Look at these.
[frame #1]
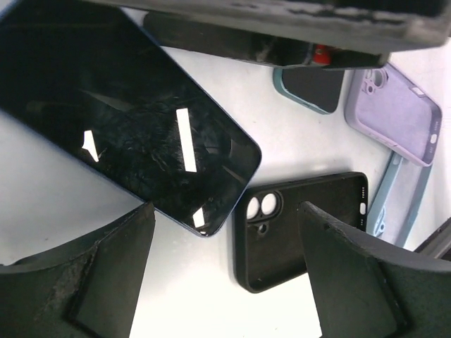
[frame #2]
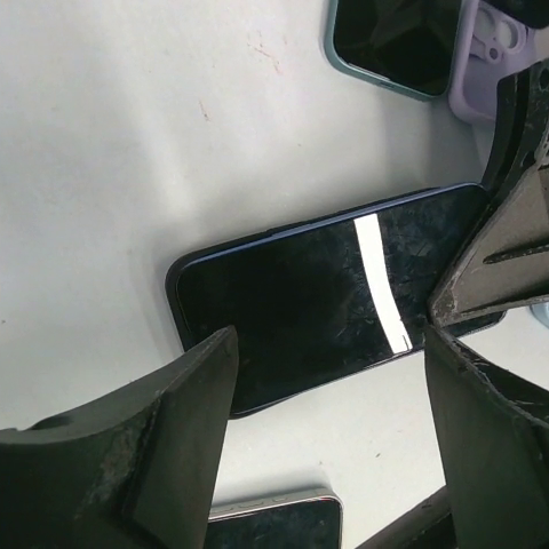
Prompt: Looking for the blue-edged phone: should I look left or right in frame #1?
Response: Right.

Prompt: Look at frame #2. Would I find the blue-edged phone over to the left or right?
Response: Right.

